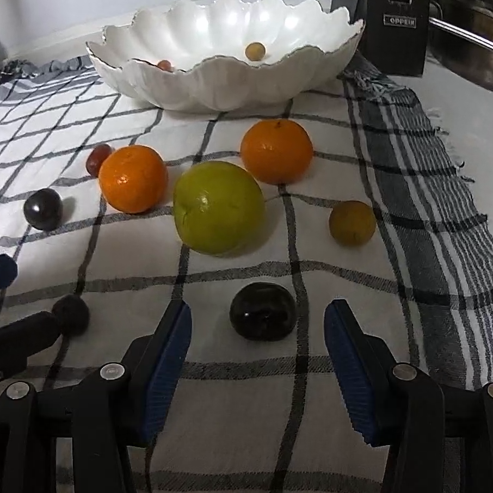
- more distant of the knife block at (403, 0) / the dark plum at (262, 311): knife block
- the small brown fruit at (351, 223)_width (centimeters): 2.6
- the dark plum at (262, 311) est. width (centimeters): 2.8
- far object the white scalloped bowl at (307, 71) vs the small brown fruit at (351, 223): white scalloped bowl
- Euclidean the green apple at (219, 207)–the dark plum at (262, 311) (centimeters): 5.1
